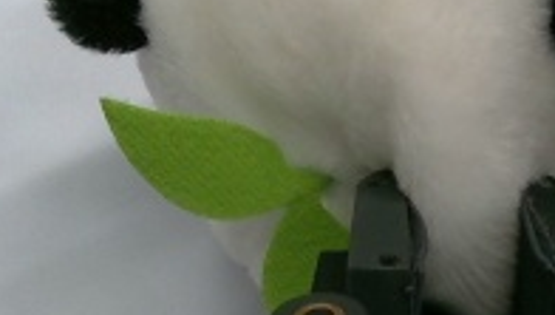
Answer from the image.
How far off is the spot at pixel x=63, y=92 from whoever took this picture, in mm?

192 millimeters

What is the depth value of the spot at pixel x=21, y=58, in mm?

196 millimeters

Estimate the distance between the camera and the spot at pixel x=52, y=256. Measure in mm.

165 millimeters

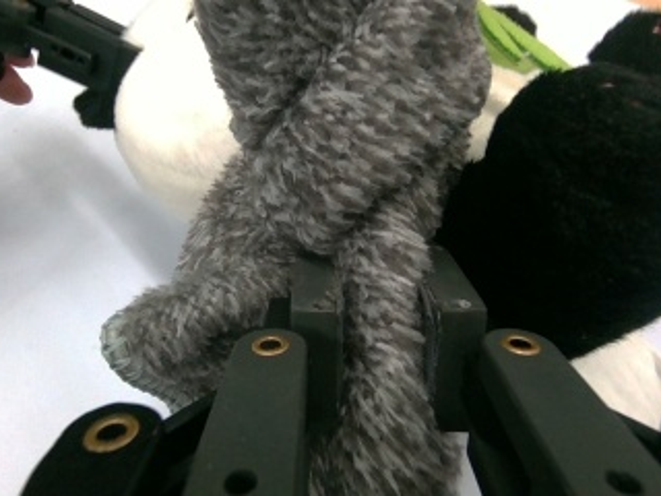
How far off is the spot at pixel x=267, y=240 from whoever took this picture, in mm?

94 millimeters

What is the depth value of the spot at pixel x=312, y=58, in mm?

82 millimeters

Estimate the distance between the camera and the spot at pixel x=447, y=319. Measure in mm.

73 millimeters

